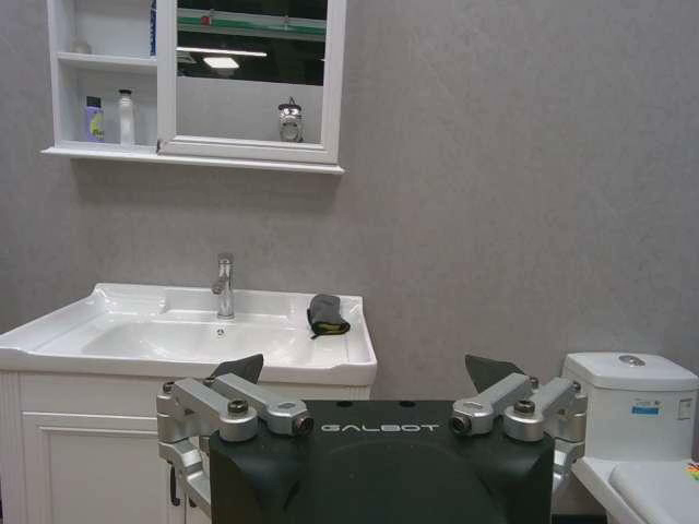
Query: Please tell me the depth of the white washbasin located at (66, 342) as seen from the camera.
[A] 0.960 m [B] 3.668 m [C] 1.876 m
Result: A
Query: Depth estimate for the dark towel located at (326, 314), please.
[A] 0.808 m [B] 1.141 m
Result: B
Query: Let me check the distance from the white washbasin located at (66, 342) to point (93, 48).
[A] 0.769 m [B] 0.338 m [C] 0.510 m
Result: A
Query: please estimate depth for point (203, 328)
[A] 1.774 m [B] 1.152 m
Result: B
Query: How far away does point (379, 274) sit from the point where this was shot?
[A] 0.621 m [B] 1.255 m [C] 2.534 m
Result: B
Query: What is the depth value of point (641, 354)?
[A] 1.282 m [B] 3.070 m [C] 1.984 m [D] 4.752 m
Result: A
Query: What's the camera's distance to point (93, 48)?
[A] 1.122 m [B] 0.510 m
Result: A
